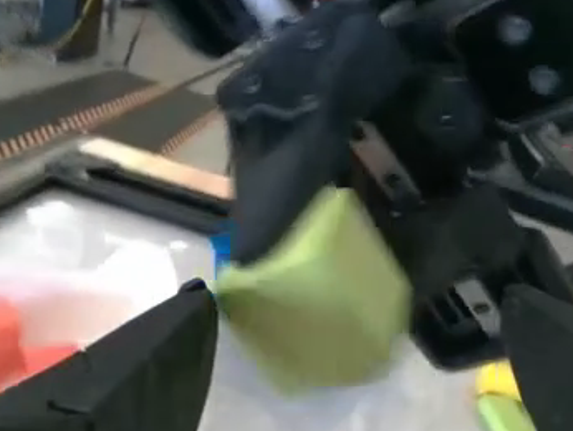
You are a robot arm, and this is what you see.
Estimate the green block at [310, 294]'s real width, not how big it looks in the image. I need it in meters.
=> 0.039 m
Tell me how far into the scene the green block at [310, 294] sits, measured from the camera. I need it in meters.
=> The depth is 0.107 m.
